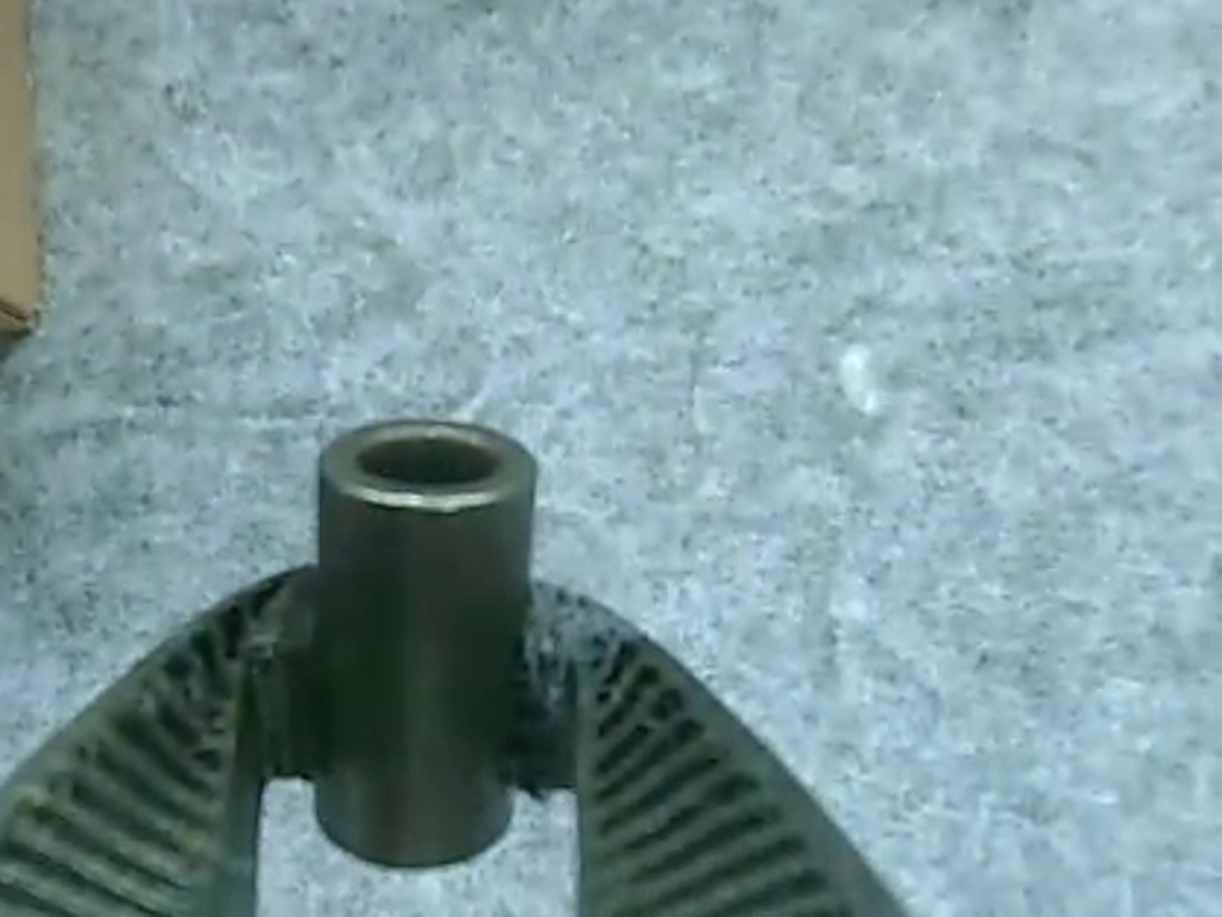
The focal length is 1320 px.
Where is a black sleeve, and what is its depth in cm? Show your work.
Location: (423, 596)
Edges: (411, 869), (429, 421)
Span in pixels = √((429 - 411)² + (869 - 421)²) = 448 px
Physical span ≈ 3.8 cm
Depth = focal length · physical span / span in pixels = 1320 · 3.8 / 448 = 11.2 cm
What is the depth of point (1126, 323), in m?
0.181
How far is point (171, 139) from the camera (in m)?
0.202
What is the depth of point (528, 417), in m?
0.186
